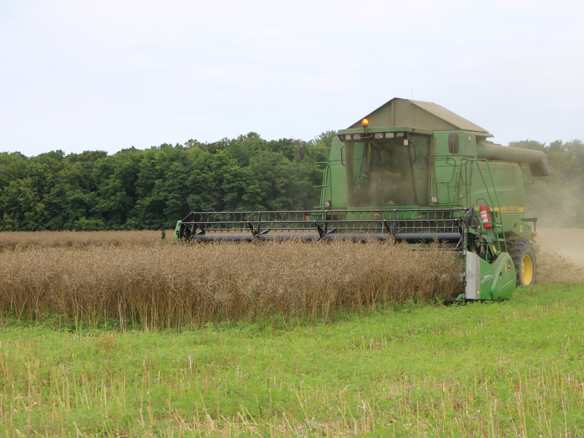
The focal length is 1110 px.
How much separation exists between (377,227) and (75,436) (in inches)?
477

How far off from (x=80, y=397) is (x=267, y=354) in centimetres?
252

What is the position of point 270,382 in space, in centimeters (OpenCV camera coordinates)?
(-14, 108, 737)

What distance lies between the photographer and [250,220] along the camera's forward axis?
20883 mm

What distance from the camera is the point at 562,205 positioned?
34.2 metres

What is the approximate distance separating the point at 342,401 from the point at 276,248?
8930 millimetres

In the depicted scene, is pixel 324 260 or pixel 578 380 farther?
pixel 324 260

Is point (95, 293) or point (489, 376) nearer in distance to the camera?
point (489, 376)

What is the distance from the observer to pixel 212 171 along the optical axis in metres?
77.5

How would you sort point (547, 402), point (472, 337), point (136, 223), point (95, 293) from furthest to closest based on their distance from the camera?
1. point (136, 223)
2. point (95, 293)
3. point (472, 337)
4. point (547, 402)

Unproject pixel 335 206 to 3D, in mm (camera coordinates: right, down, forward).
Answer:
(798, -229, 20447)

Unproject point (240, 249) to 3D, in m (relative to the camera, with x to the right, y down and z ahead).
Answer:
(-0.68, 0.41, 14.80)

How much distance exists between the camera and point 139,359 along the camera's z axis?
850 centimetres

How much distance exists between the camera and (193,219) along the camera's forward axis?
20.0 metres

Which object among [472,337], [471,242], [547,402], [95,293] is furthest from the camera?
[471,242]

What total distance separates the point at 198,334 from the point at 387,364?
3197 millimetres

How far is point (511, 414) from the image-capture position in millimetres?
5966

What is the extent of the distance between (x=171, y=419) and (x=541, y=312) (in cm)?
777

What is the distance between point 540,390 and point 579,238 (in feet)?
105

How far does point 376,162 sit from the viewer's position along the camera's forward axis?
18.8 metres

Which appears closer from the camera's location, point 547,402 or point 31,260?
point 547,402

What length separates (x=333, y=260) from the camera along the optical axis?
1390 cm

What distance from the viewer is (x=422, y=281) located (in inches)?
571
